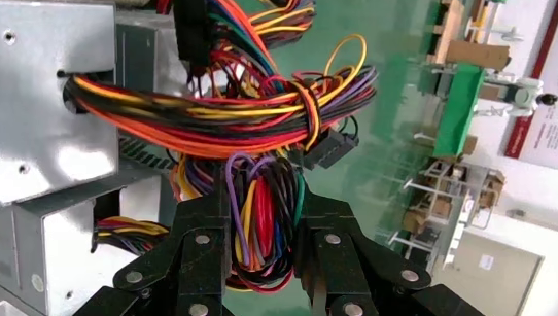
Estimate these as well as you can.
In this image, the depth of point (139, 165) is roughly 10.6 inches.
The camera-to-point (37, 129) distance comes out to 7.2 inches.
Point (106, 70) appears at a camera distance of 8.3 inches.
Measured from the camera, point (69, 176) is 7.9 inches away.
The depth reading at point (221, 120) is 7.3 inches.
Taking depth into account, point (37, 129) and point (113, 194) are 2.3 inches apart.
